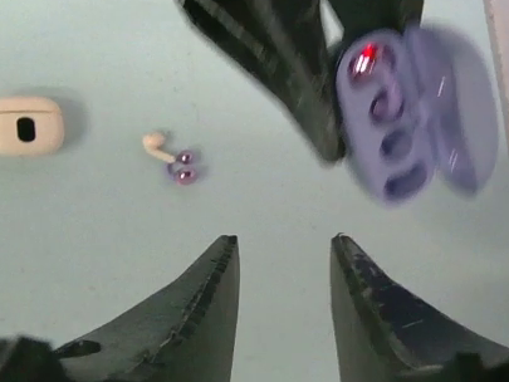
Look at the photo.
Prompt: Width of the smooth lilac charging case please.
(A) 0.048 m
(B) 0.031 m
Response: (A) 0.048 m

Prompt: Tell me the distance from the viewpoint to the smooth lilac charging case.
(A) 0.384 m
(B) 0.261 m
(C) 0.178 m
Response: (C) 0.178 m

